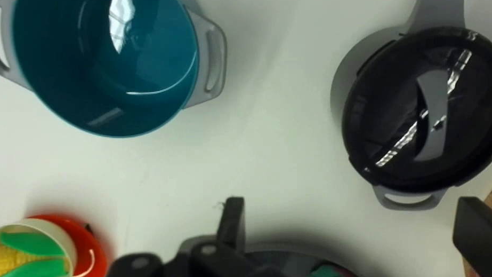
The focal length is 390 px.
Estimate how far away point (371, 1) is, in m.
0.306
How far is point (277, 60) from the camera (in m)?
0.323
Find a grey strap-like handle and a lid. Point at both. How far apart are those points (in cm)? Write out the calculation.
Grey strap-like handle: pixel (2, 0), depth ≈ 23.2 cm
Lid: pixel (428, 106), depth ≈ 24.1 cm
Offset across the image ≈ 26.3 cm
Depth offset = 24.1 - 23.2 = 0.9 cm
Total distance = sqrt(offset across the image^2 + depth offset^2) = sqrt(26.3^2 + 0.9^2) = 26.3 cm
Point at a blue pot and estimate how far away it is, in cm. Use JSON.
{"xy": [115, 53], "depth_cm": 31.5}
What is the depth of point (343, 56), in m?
0.322
